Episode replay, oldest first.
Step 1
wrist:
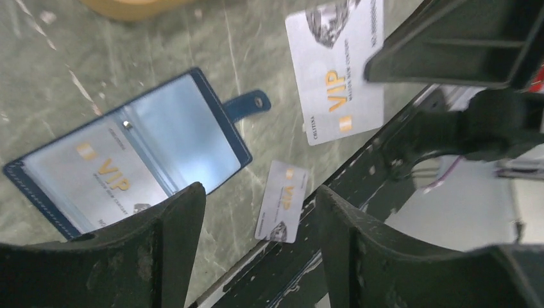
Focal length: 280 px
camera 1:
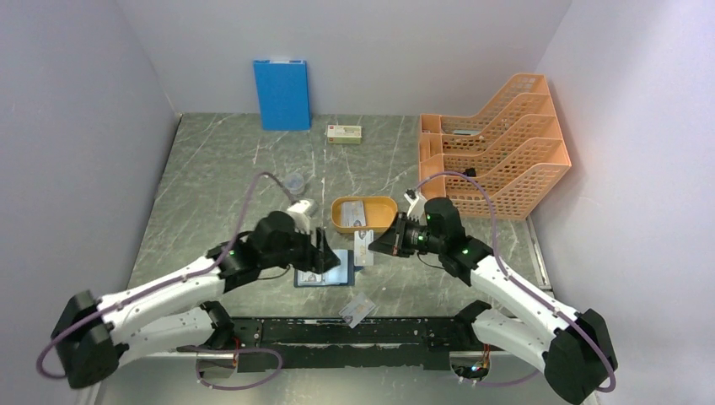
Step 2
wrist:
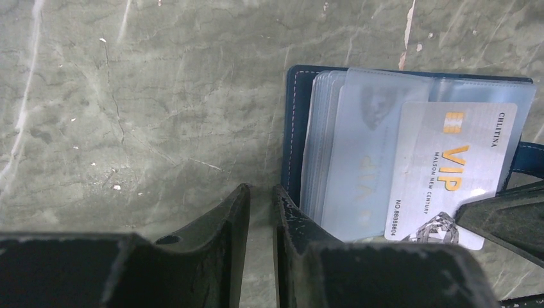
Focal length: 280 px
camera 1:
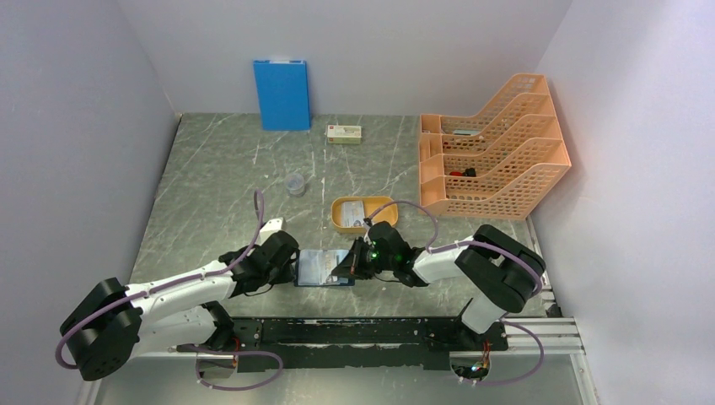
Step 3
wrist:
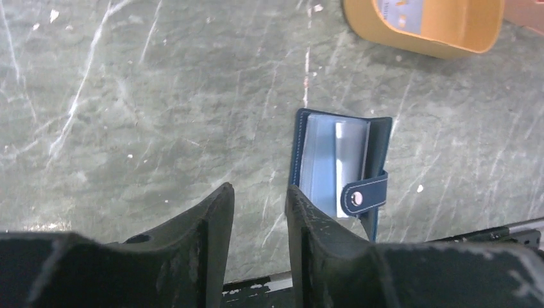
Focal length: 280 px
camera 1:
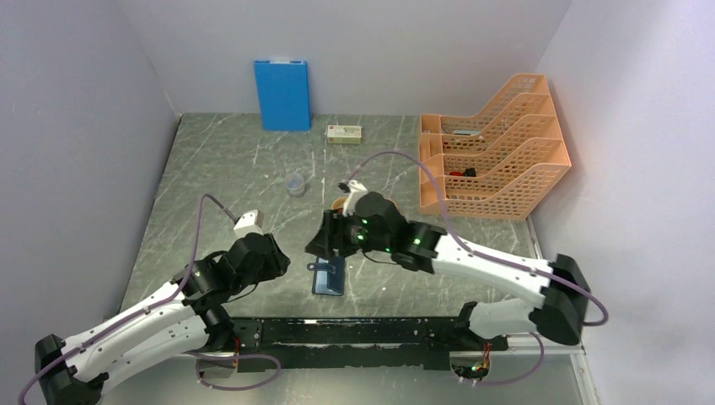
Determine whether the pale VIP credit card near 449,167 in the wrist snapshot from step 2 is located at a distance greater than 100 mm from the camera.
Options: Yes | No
Yes
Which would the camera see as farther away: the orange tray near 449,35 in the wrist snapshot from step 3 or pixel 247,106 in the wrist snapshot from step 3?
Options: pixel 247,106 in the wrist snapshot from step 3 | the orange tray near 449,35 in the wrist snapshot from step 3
the orange tray near 449,35 in the wrist snapshot from step 3
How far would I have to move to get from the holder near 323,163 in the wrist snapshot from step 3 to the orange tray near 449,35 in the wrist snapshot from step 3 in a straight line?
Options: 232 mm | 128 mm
232 mm
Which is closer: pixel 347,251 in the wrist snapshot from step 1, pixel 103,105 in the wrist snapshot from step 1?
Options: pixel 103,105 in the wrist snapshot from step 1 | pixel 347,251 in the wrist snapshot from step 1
pixel 347,251 in the wrist snapshot from step 1
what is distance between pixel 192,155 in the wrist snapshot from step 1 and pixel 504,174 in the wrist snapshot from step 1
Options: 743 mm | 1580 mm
743 mm
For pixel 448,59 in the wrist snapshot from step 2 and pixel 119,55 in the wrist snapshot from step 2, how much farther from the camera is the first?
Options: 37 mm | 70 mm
37 mm
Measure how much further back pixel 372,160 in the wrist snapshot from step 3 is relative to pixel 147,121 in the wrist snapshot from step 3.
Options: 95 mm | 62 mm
62 mm
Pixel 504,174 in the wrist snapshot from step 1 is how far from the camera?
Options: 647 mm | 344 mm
647 mm
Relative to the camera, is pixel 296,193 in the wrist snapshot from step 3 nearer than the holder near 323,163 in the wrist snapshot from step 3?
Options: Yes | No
Yes
